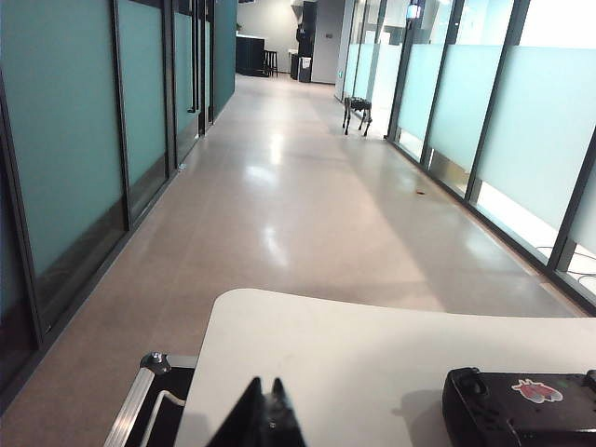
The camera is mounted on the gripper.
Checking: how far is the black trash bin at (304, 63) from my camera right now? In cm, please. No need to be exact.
667

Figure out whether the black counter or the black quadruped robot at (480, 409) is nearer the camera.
black quadruped robot

